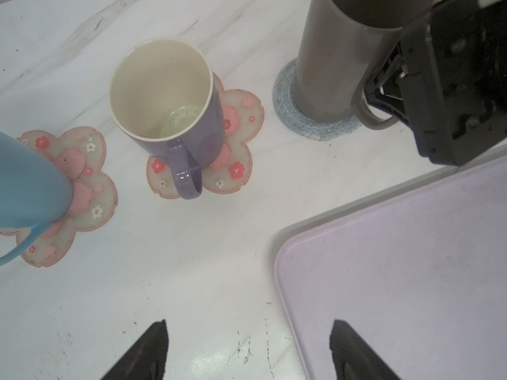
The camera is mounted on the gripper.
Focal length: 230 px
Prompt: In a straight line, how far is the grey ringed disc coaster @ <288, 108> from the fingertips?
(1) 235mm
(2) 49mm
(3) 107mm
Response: 1

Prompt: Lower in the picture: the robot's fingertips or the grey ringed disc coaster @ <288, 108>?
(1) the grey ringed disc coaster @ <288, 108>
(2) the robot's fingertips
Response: 2

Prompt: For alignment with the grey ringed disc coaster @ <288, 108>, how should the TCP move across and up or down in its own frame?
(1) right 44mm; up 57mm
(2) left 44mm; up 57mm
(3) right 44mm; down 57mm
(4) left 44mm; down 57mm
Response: 1

